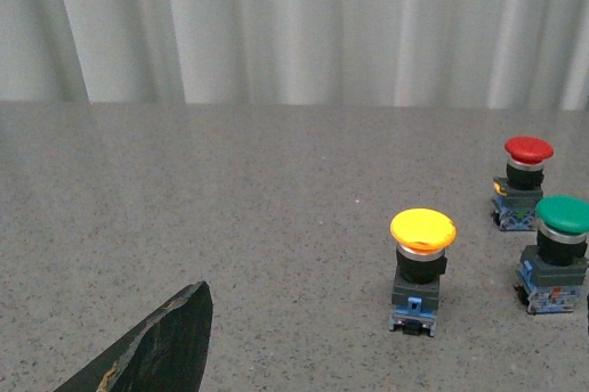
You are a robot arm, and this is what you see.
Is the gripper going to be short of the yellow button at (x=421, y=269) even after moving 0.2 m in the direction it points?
no
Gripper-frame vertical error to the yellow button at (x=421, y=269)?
0.103 m down
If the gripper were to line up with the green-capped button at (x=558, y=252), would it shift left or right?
right
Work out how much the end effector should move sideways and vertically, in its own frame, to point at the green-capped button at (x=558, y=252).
0.121 m to the right, 0.106 m down
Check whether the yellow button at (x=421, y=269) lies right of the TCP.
yes
